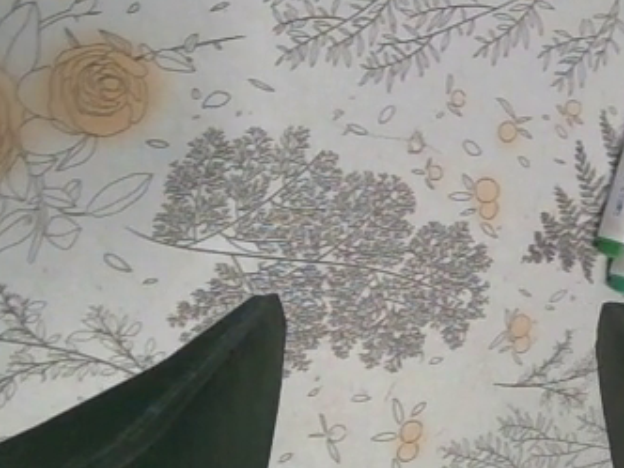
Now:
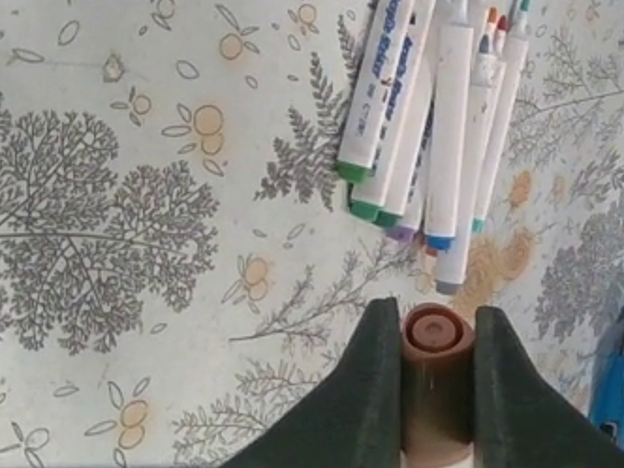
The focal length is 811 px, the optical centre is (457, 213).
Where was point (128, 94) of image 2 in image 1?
[425, 164]
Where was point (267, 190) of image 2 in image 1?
[534, 256]
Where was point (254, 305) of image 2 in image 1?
[518, 356]
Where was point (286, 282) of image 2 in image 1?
[547, 341]
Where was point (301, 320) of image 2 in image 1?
[560, 379]
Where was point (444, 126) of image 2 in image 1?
out of view
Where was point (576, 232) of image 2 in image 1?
out of view
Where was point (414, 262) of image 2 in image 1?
out of view
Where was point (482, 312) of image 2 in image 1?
moved
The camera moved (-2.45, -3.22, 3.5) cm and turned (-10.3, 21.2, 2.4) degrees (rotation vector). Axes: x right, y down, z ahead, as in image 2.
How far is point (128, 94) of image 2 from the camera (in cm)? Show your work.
In image 1: (425, 164)
Lens distortion: small
With the camera's turn undone = (425, 164) rotated by (10.3, -21.2, -2.4) degrees = (93, 10)
Parallax in y = 10 - 94 = -84 px
Pixels from centre = 10 - 213 = -203 px
Depth = (focal length · move down - pixels from centre · move ahead) / parallax = (811 · (-3.22) - (-203) · 3.5) / (-84) = (-2611.42 - (-710.5)) / (-84) = -1900.92 / (-84) = 22.6 cm
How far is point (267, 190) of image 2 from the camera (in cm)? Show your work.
In image 1: (534, 256)
Lens distortion: small
With the camera's turn undone = (534, 256) rotated by (10.3, -21.2, -2.4) degrees = (225, 110)
Parallax in y = 110 - 190 = -80 px
Pixels from centre = 110 - 213 = -103 px
Depth = (focal length · move down - pixels from centre · move ahead) / parallax = (811 · (-3.22) - (-103) · 3.5) / (-80) = (-2611.42 - (-360.5)) / (-80) = -2250.92 / (-80) = 28.1 cm
